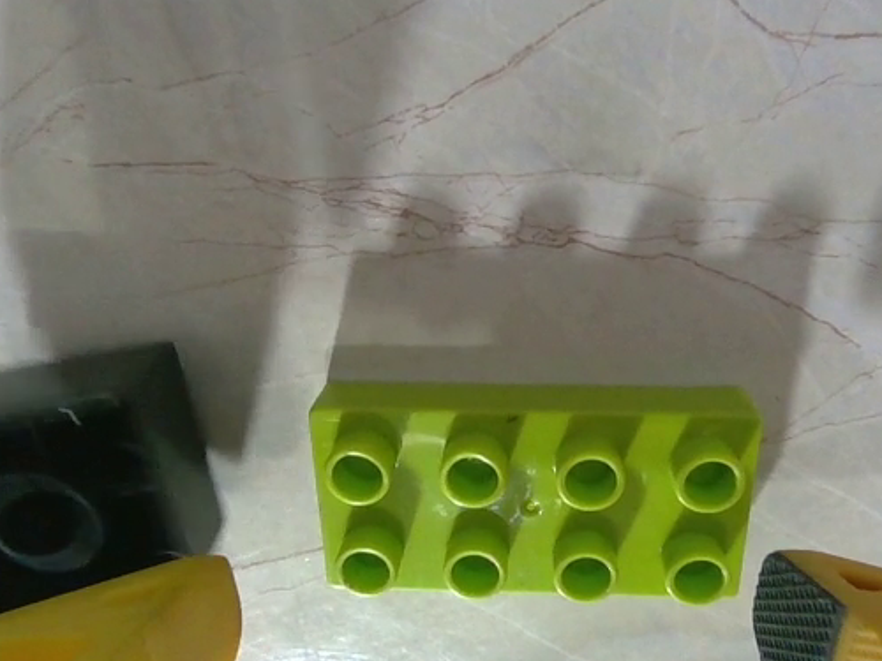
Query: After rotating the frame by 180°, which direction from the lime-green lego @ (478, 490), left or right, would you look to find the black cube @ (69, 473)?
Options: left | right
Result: right
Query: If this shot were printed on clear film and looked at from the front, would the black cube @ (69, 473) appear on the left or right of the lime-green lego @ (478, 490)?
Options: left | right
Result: left
